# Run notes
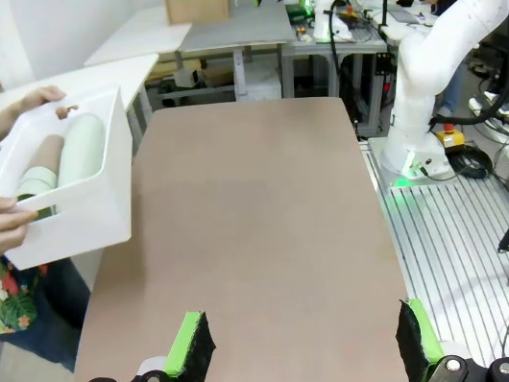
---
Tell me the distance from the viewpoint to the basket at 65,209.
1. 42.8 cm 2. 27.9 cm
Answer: 1. 42.8 cm
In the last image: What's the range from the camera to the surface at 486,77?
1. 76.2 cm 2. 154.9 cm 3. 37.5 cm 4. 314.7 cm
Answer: 4. 314.7 cm
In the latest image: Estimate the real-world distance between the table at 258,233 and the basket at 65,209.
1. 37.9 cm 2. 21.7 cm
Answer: 1. 37.9 cm
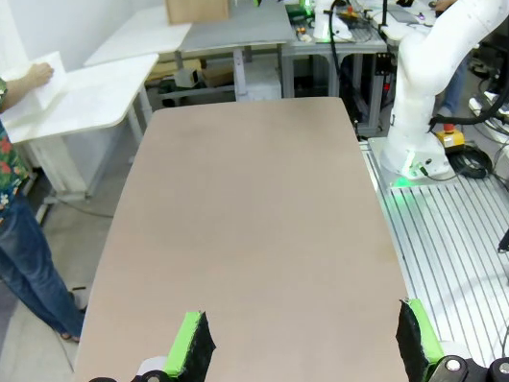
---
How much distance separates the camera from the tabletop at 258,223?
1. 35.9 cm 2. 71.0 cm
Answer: 2. 71.0 cm
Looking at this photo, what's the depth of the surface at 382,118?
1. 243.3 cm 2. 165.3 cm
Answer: 1. 243.3 cm
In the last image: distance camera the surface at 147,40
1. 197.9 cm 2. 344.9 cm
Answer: 1. 197.9 cm
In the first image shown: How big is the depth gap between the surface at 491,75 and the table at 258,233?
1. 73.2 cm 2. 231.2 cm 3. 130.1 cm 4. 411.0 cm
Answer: 2. 231.2 cm
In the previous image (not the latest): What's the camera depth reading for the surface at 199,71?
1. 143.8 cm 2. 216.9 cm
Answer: 2. 216.9 cm
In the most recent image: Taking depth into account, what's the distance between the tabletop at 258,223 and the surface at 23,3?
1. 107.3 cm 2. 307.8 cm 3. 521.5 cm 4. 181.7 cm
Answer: 4. 181.7 cm
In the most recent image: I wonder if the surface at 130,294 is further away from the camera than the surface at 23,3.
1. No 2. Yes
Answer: 1. No
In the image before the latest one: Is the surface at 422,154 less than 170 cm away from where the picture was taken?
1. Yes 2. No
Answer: 1. Yes
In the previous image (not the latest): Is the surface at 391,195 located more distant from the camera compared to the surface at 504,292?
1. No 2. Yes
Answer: 2. Yes
